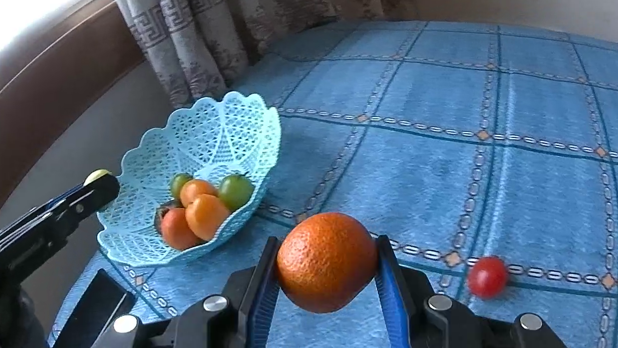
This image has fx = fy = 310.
In image terms, the vertical direction the light-blue lattice basket at (212, 139) must move to reach the orange fruit at (329, 254) is down.
the depth move for the light-blue lattice basket at (212, 139) to reach the orange fruit at (329, 254), relative to the camera, is closer
The answer for where the orange fruit at (329, 254) is vertically in the image relative to the blue quilted at (579, 159) is down.
